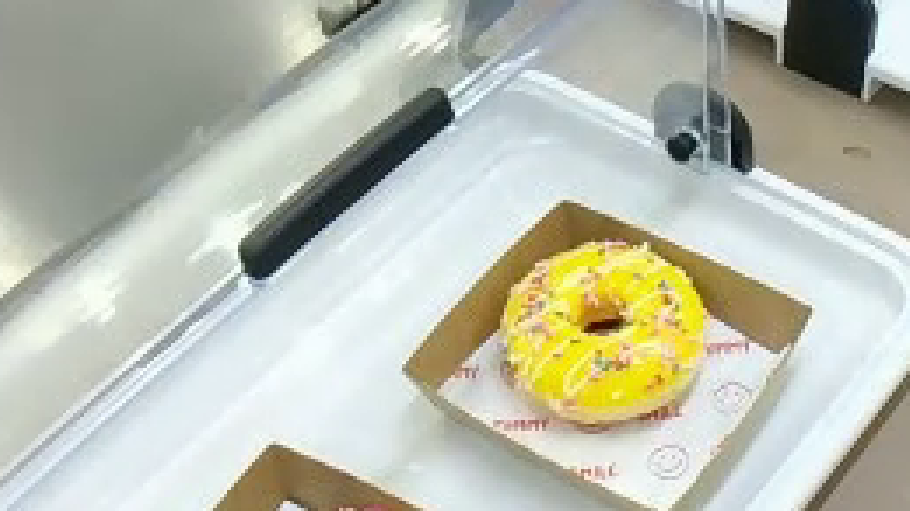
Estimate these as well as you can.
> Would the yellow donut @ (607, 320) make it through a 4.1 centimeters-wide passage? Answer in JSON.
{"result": false}
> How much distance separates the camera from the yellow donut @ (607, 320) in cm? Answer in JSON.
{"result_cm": 58.3}
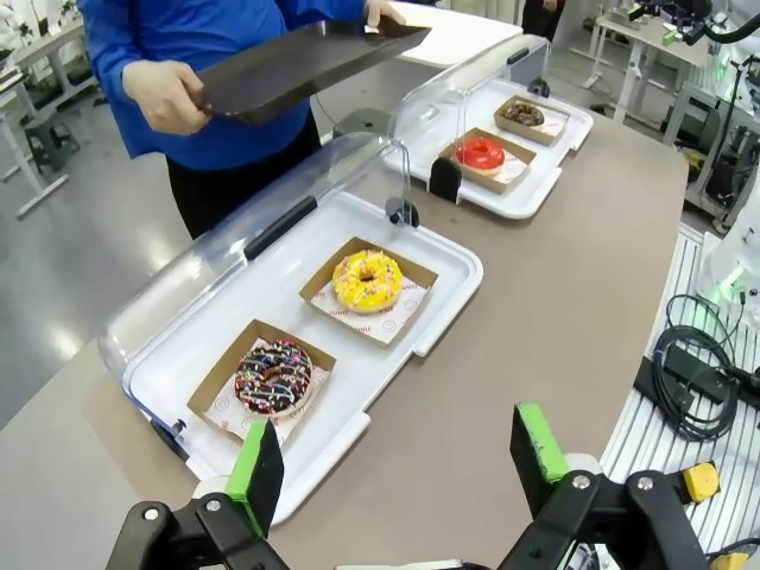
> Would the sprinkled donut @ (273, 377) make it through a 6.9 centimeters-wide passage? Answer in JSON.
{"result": false}
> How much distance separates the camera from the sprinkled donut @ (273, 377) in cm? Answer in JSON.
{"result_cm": 47.4}
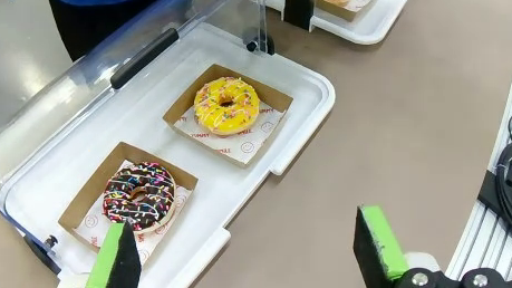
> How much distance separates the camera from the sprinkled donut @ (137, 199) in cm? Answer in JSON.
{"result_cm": 47.3}
